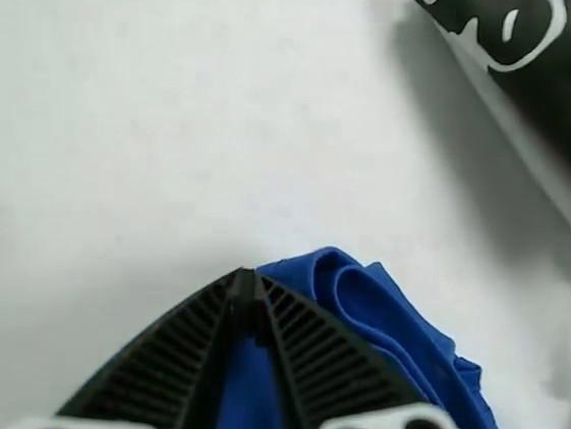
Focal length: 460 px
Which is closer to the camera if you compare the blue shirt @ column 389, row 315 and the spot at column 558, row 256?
the blue shirt @ column 389, row 315
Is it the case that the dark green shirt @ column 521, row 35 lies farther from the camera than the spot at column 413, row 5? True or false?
false
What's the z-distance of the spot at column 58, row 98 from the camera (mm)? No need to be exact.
184 mm
